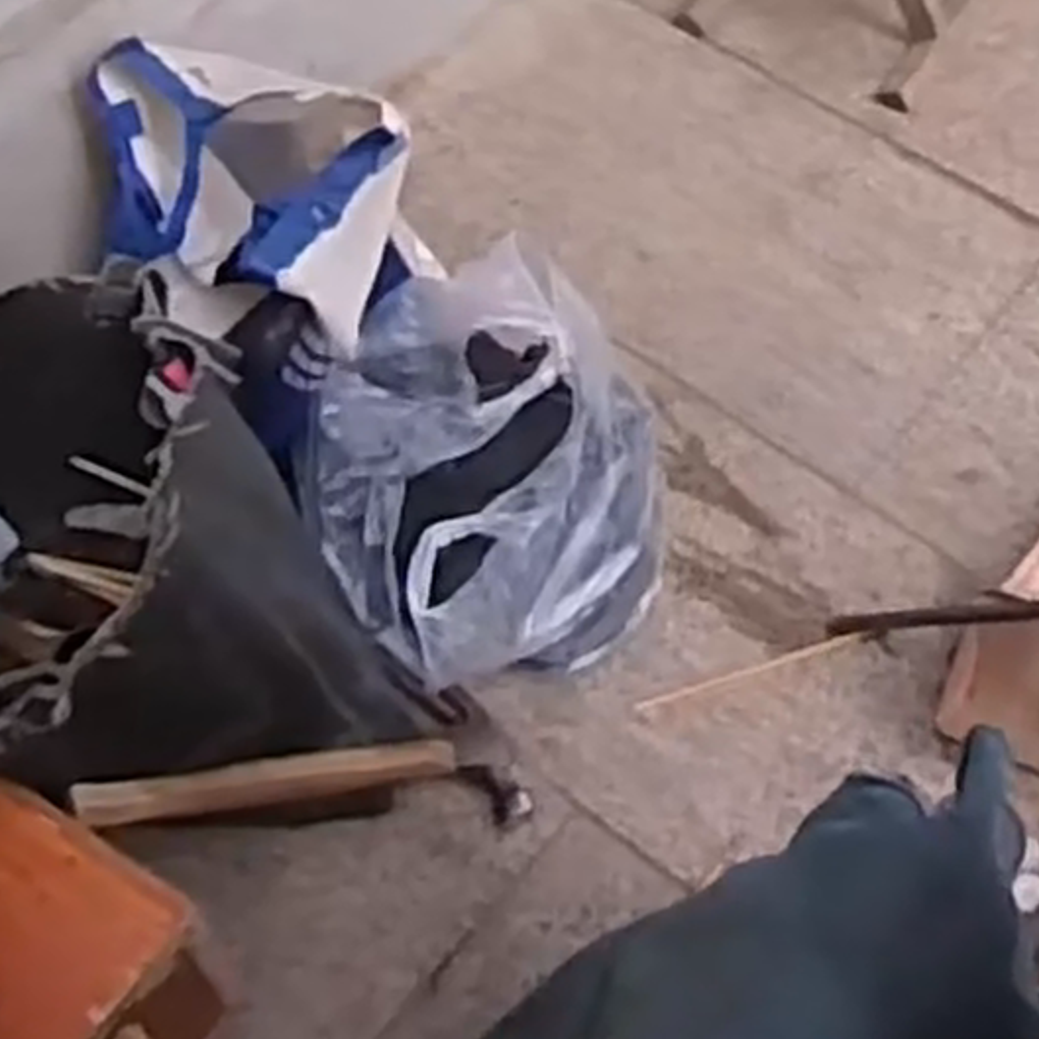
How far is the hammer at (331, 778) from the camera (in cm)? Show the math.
Edges: (73, 792), (528, 789)
Real span across the view ~ 28.2 cm
Span in pixels = sqrt((528 - 73)**2 + (792 - 789)**2) = 455 px
Focal length ~ 1510 px
Depth = focal length * real span / span in pixels = 1510 * 28.2 / 455 = 93.6 cm
